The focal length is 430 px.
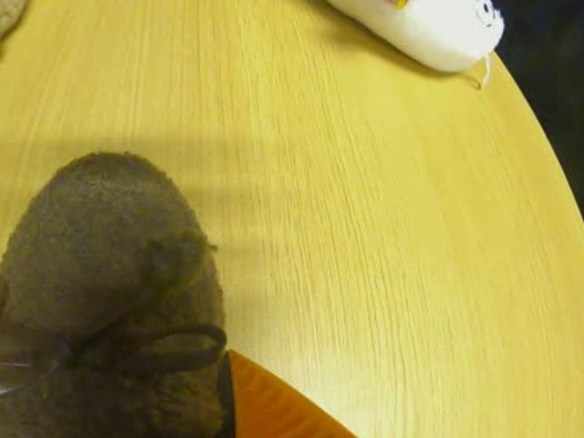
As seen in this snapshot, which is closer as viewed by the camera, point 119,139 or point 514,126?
point 119,139

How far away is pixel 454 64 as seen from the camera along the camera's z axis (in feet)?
1.054

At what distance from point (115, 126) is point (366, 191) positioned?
171mm

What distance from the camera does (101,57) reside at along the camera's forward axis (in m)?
0.283

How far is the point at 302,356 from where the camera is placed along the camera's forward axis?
22.6 cm

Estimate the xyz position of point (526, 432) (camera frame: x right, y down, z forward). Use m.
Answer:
(0.172, 0.170, 0.234)

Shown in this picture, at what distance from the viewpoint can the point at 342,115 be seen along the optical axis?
0.307 m

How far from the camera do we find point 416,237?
0.276m

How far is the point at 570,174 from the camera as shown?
0.551 metres

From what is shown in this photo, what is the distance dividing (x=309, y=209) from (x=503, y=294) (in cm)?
15.4

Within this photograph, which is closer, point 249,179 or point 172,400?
point 172,400

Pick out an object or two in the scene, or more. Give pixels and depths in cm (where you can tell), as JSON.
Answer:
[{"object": "wooden table", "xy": [382, 222], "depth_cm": 27.4}, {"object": "brown fuzzy shoe", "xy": [110, 274]}]

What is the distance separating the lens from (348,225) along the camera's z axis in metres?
0.267

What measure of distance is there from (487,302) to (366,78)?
21.4cm

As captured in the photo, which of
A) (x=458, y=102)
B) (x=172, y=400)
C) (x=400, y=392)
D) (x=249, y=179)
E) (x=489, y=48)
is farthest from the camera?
(x=458, y=102)

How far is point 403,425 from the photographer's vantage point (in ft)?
0.724

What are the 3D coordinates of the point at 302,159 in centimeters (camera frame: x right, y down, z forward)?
(0.8, -4.4, 28.1)

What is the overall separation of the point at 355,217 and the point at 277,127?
0.087 m
